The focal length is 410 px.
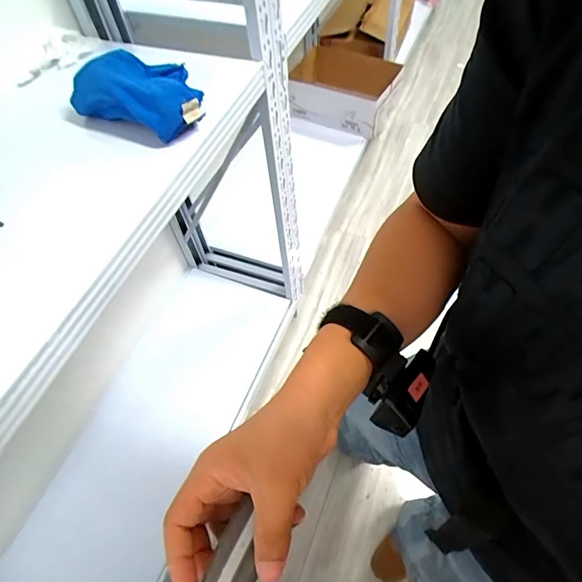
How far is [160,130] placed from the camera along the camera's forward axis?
598 mm

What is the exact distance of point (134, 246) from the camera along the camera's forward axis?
1.789 ft

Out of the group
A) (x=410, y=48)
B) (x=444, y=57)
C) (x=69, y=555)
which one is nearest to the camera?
(x=69, y=555)

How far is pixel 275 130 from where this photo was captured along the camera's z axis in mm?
869

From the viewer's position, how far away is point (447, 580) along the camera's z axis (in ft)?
2.228

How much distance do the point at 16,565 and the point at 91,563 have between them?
200mm

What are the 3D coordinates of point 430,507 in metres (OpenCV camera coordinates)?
(0.309, 0.481, 0.912)

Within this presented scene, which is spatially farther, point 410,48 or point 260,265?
point 410,48

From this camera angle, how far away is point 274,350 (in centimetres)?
139.8

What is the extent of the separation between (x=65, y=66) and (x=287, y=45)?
0.416 m

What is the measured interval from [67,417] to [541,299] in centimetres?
129.2

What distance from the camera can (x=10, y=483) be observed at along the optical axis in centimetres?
107.4

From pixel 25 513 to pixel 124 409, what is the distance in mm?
354

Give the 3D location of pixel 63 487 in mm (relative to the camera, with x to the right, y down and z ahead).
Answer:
(-660, 572, 1195)

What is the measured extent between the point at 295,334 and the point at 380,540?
0.665 metres

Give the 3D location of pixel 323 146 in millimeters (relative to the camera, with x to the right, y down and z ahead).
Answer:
(139, -611, 1740)

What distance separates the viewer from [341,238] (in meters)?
1.660

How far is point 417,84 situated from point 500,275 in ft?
7.716

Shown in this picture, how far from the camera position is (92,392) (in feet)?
4.014

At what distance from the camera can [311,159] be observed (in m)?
1.726

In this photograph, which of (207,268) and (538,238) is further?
(207,268)

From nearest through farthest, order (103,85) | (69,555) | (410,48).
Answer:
(103,85)
(69,555)
(410,48)

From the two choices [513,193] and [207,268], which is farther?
[207,268]
